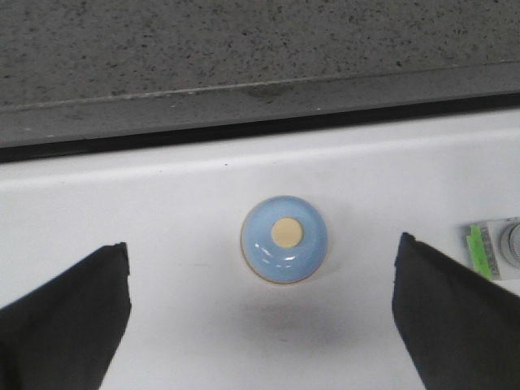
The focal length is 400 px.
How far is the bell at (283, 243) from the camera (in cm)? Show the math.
Actual span ≈ 5.8 cm
Endpoints: (283, 196), (283, 283)
Apparent span = 283 - 196 = 87 px
Depth = focal length * actual span / apparent span = 400 * 5.8 / 87 = 26.7 cm
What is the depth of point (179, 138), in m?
0.315
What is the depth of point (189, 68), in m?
0.224
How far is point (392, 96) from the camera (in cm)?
25.2
